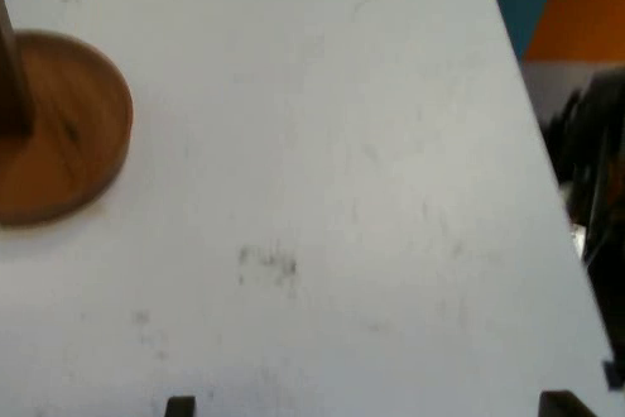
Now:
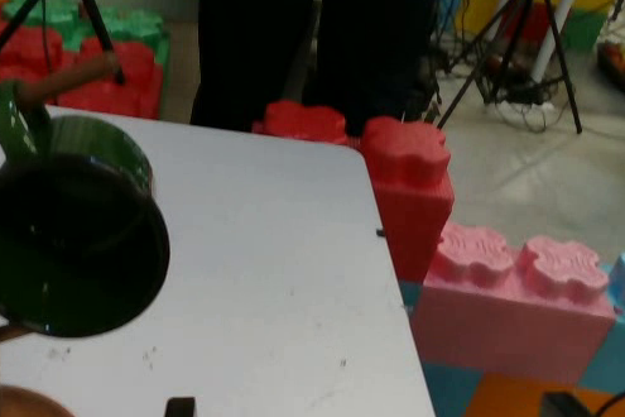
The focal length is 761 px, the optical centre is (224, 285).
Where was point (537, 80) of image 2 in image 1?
out of view
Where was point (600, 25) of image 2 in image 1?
out of view
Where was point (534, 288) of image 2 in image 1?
out of view
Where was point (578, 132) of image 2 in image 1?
out of view
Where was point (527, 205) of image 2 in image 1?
out of view
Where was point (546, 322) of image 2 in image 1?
out of view
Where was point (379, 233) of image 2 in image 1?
out of view
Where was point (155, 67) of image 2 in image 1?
out of view
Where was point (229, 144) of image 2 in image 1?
out of view
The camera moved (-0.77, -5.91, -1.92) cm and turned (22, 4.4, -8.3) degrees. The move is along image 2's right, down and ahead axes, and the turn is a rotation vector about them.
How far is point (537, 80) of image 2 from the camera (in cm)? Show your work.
Same point in image 1: out of view, so can't triangulate
Depth by eye ≈ 264.7 cm
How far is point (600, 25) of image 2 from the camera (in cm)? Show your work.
Same point in image 1: out of view, so can't triangulate
Depth by eye ≈ 316.5 cm
